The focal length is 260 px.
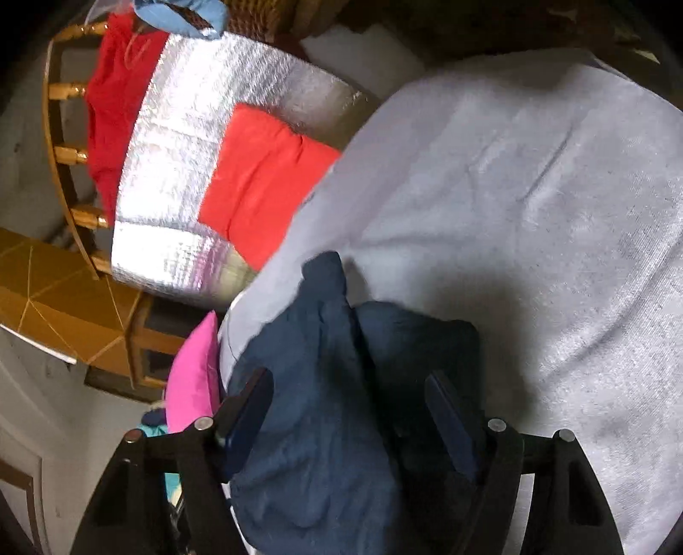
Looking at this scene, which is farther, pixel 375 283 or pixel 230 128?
pixel 230 128

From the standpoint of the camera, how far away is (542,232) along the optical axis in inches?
5.58

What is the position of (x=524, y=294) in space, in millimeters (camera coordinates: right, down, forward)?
(119, -4, 147)

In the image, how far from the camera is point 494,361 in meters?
0.16

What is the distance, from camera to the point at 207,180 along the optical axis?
2.277 feet

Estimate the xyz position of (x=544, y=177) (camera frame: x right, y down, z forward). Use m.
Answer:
(0.151, -0.094, 0.141)

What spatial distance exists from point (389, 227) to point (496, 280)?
0.462 feet

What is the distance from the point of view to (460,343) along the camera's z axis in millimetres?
151

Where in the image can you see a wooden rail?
[65, 156]

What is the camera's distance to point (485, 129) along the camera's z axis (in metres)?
0.19

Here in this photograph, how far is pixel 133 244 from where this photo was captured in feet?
2.38

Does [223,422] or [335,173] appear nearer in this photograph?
[223,422]

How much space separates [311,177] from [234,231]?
0.30 metres

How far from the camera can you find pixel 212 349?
617 millimetres

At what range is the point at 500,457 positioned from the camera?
0.05 meters

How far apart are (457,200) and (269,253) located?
55.7 cm

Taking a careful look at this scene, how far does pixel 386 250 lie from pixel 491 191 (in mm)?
126

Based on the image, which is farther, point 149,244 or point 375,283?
point 149,244
